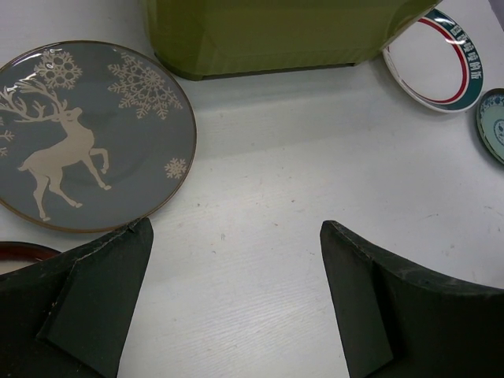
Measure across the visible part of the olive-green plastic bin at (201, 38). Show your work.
True size ≈ 30.5 cm
Opposite edges: (150, 40), (391, 40)
Size in the image = 391 - 150 = 241 px
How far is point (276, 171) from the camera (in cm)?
38.8
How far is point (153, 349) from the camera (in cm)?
30.4
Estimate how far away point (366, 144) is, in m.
0.437
